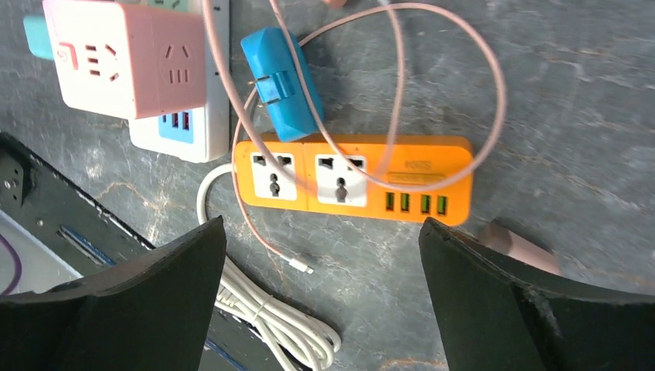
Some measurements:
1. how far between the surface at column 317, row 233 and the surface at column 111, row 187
About 23.2 cm.
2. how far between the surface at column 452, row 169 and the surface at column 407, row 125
About 4.7 cm.
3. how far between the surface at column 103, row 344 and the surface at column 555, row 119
About 22.7 cm.
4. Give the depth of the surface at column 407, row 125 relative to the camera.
22.0 cm or so.
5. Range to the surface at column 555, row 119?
Estimated at 19.0 cm.
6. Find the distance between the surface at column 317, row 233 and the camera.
Somewhere near 27.4 cm.
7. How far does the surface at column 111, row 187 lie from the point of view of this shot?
I'd estimate 34.6 cm.
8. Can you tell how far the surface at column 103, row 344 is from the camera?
Roughly 6.7 cm.
